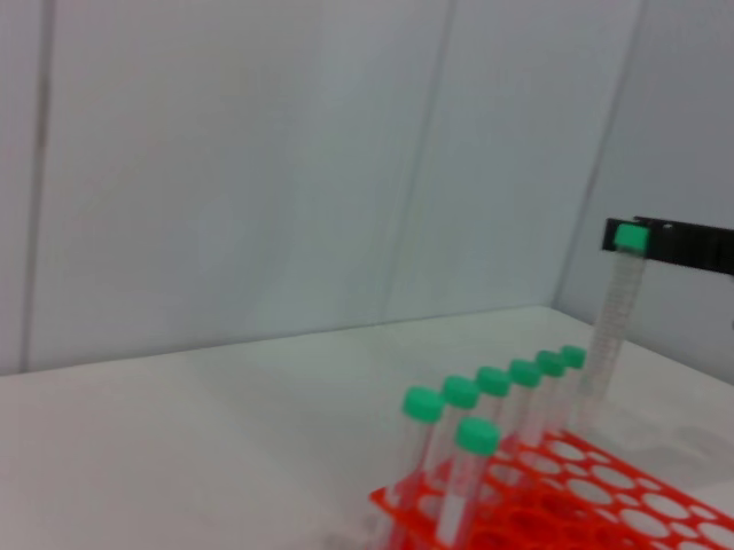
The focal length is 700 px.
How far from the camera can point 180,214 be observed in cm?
57.5

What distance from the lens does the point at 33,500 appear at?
404 mm

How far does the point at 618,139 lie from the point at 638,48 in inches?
4.62

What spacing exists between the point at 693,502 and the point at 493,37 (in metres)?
0.495

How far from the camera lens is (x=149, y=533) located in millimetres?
398

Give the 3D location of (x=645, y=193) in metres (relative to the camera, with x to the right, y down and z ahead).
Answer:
(0.378, -0.112, 0.932)

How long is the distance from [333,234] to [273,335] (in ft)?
0.383

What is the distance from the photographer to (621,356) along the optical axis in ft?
2.880

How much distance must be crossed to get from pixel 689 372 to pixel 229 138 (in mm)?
642

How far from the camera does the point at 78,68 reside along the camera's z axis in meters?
0.481

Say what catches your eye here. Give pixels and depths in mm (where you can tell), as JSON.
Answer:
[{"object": "rack", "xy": [596, 510], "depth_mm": 421}, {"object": "tube", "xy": [608, 332]}]

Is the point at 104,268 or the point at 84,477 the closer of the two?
the point at 84,477

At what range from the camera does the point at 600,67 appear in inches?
34.94

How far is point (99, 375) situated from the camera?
55.4 cm

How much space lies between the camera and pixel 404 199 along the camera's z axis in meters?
0.743

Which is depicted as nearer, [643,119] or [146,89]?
[146,89]

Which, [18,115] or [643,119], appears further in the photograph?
[643,119]

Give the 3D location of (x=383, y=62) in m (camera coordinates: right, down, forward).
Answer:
(0.023, -0.201, 0.654)
